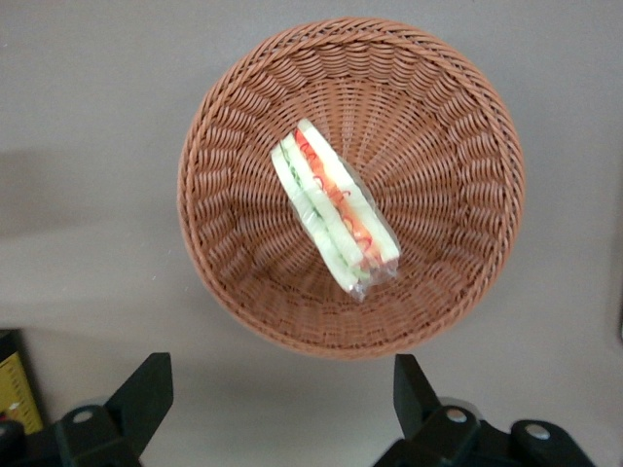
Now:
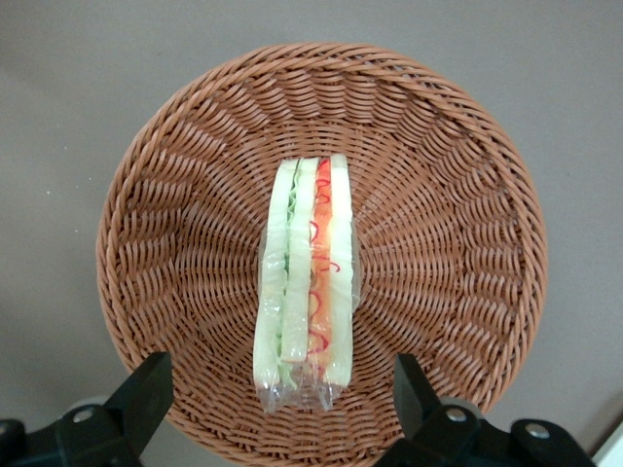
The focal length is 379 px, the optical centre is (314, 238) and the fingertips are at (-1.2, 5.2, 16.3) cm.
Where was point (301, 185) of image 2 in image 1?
[292, 158]
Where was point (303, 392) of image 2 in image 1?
[374, 276]
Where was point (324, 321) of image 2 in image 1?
[360, 228]
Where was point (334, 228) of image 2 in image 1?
[329, 169]
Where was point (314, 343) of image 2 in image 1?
[362, 245]
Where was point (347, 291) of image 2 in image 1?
[362, 202]
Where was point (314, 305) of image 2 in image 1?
[349, 224]
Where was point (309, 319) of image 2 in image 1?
[351, 234]
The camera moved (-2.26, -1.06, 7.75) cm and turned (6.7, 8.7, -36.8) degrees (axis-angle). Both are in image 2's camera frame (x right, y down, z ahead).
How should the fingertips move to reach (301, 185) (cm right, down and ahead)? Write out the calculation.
In image 1: (292, 158)
Lens distortion: small
Without the rotation = (292, 158) rotated by (-6.7, -8.7, 36.8) degrees = (277, 185)
Parallax in x = 277 − 301 = -24 px
Pixels from centre = 277 − 314 = -37 px
Depth = (focal length × move right − pixels from centre × move ahead) / parallax = (379 × (-2.26) − (-37) × 7.75) / (-24) = (-856.54 − (-286.75)) / (-24) = -569.79 / (-24) = 23.7 cm
Right of the camera = (x − centre x) × depth / focal length = (301 − 314) × 23.7 / 379 = -0.8 cm
Down from the camera = (y − centre y) × depth / focal length = (185 − 238) × 23.7 / 379 = -3.3 cm
From the fingertips = (right, down, depth) − fingertips = (-0.8, -3.3, 23.7) − (-1.2, 5.2, 16.3) = (0.4, -8.5, 7.4) cm
Between the fingers? no
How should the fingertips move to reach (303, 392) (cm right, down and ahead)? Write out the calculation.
In image 1: (374, 276)
Lens distortion: small
Without the rotation = (374, 276) rotated by (-6.7, -8.7, 36.8) degrees = (271, 329)
Parallax in y = 329 − 392 = -63 px
Pixels from centre = 329 − 238 = 91 px
Depth = (focal length × move down − pixels from centre × move ahead) / parallax = (379 × (-1.06) − 91 × 7.75) / (-63) = (-401.74 − 705.25) / (-63) = -1106.99 / (-63) = 17.6 cm
Right of the camera = (x − centre x) × depth / focal length = (303 − 314) × 17.6 / 379 = -0.5 cm
Down from the camera = (y − centre y) × depth / focal length = (392 − 238) × 17.6 / 379 = 7.2 cm
From the fingertips = (right, down, depth) − fingertips = (-0.5, 7.2, 17.6) − (-1.2, 5.2, 16.3) = (0.7, 2.0, 1.3) cm
Between the fingers? no
